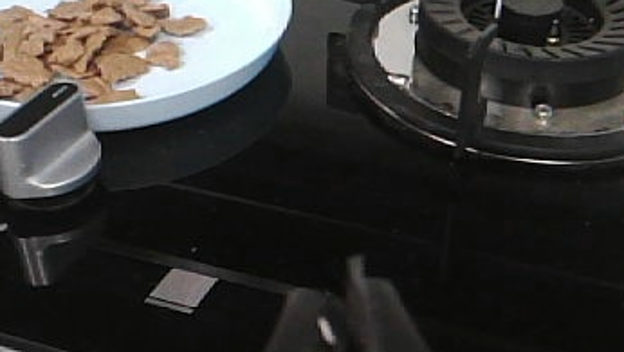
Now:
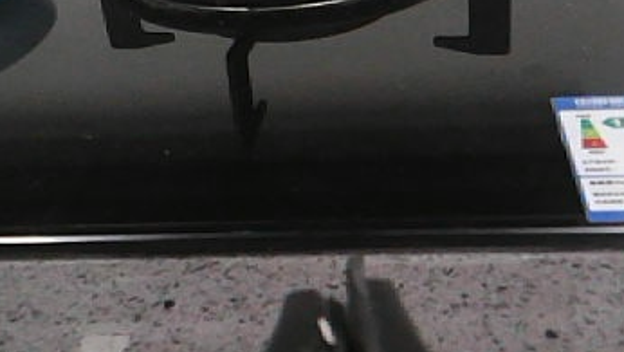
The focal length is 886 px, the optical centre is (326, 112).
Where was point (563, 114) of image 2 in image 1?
out of view
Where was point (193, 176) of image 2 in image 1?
out of view
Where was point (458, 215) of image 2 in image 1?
out of view
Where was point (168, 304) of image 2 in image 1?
out of view
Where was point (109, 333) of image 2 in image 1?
out of view
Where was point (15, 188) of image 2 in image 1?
[263, 339]
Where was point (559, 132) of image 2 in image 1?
out of view
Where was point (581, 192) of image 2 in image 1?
out of view
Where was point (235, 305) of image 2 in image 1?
out of view
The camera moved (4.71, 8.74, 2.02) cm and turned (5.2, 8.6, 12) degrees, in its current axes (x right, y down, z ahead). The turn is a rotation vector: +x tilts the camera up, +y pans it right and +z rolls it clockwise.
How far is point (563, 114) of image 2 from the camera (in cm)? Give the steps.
In image 1: out of view, so can't triangulate
Depth by eye: about 27.8 cm
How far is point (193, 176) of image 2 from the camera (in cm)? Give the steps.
In image 1: out of view, so can't triangulate
Depth by eye: about 26.4 cm
